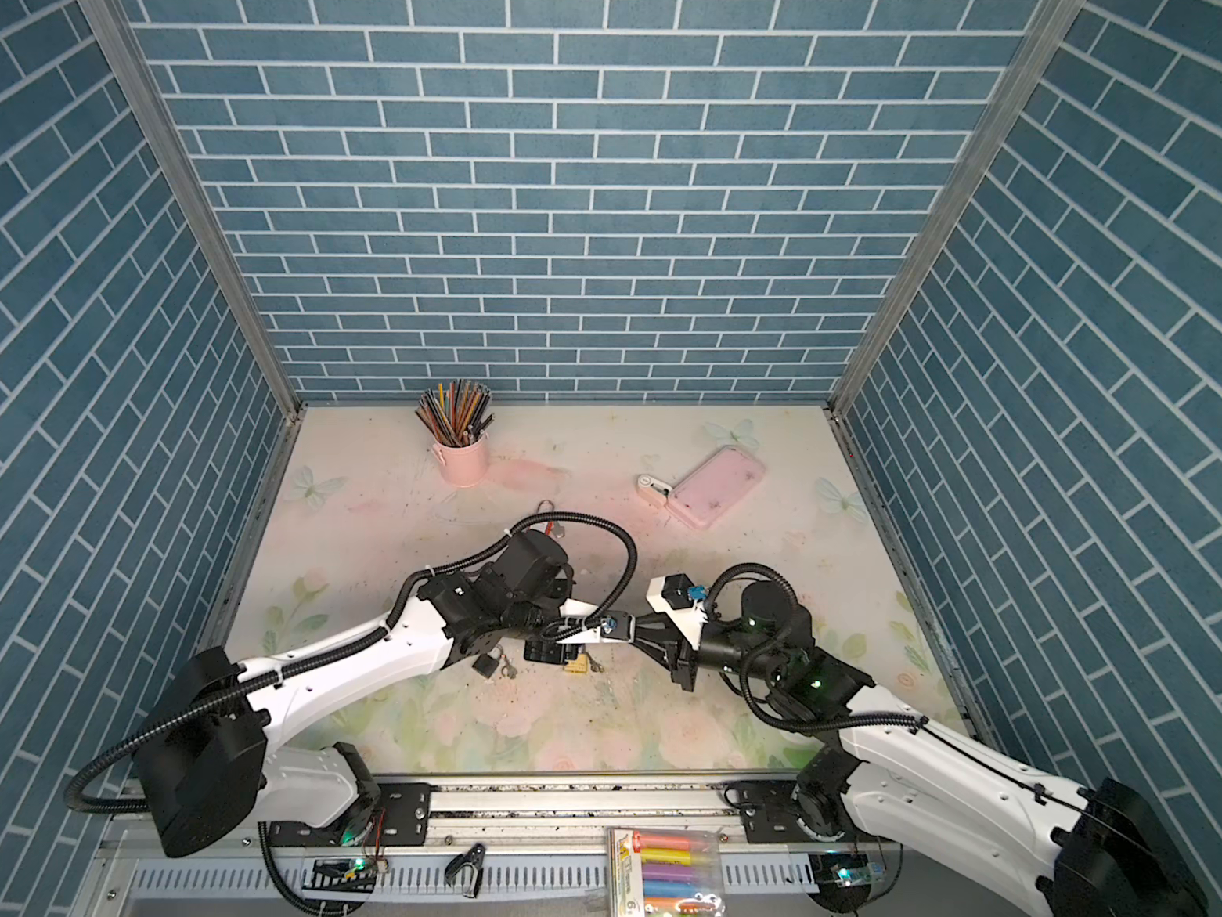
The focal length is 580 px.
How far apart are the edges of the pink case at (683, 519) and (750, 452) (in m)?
0.21
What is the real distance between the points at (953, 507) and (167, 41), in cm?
133.6
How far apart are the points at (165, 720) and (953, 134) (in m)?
1.21
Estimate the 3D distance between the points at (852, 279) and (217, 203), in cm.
109.8
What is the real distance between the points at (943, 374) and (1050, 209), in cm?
27.4
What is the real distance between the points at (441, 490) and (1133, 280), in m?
1.00
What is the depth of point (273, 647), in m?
0.90
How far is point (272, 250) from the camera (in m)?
0.99
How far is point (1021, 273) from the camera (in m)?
0.80
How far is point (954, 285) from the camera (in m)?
0.94
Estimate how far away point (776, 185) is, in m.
0.91
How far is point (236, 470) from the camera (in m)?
1.06
